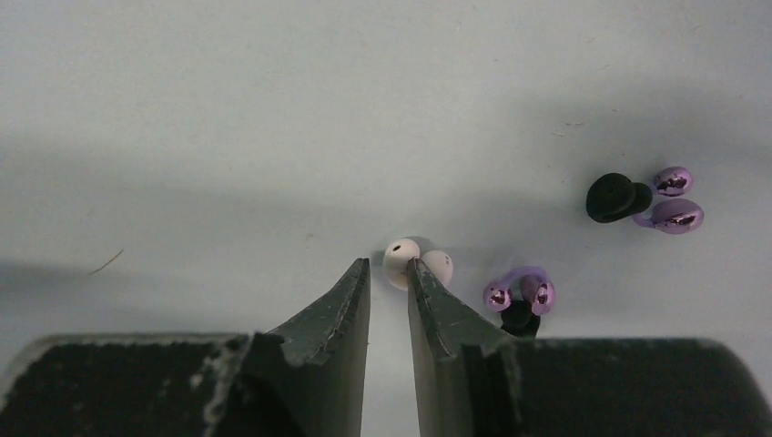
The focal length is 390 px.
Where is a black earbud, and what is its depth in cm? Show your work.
Pixel: (620, 196)
Edges: (585, 206), (647, 185)
Size in pixels = sqrt((647 - 585)**2 + (206 - 185)**2) = 65 px
Actual size ~ 2.7 cm
Depth = focal length * actual size / size in pixels = 390 * 2.7 / 65 = 16.2 cm
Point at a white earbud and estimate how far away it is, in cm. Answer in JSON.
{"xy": [403, 250], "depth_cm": 15.2}
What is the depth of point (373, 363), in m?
0.184
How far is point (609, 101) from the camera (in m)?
0.144
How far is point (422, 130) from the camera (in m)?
0.134
